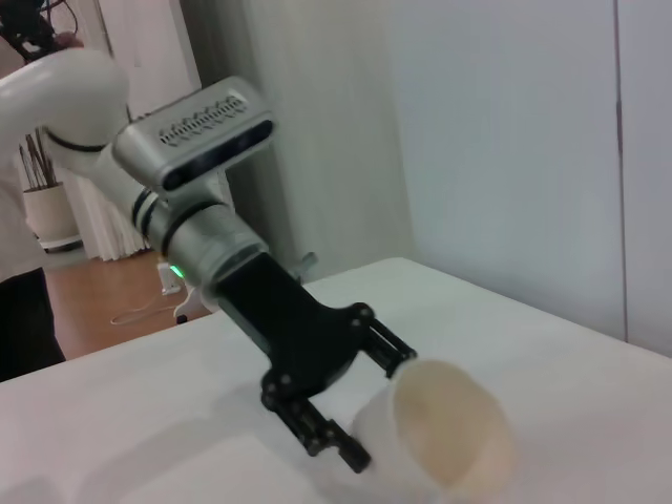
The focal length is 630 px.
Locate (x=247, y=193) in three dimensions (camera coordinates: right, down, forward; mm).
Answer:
(-301, -188, 1995)

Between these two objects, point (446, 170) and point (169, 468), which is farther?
point (446, 170)

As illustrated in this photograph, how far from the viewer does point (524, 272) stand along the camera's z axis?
745mm

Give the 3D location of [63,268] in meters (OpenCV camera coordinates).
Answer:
(-1.473, 0.077, 3.379)

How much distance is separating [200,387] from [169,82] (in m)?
1.37

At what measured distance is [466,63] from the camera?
0.73 meters

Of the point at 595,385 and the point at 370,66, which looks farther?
the point at 370,66

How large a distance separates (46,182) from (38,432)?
3184mm

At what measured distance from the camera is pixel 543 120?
0.65m

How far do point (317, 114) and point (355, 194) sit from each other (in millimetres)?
202

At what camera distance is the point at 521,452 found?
0.49 meters

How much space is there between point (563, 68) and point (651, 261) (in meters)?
0.20

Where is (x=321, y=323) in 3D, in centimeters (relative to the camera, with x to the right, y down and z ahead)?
(-1.3, 4.4, 39.7)

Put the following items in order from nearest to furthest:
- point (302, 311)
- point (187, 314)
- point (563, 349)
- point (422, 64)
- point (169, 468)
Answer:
point (302, 311)
point (169, 468)
point (563, 349)
point (422, 64)
point (187, 314)

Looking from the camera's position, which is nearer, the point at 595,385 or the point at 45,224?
the point at 595,385

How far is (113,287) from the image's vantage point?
9.661 feet

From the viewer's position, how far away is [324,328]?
1.300ft

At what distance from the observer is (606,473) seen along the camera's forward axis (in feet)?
1.50

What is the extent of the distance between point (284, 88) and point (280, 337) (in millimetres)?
1199

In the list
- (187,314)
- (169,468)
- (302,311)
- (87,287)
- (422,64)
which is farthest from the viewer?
(87,287)

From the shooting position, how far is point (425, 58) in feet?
2.61

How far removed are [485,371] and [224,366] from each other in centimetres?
28.6

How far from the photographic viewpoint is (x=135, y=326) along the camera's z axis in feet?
8.05
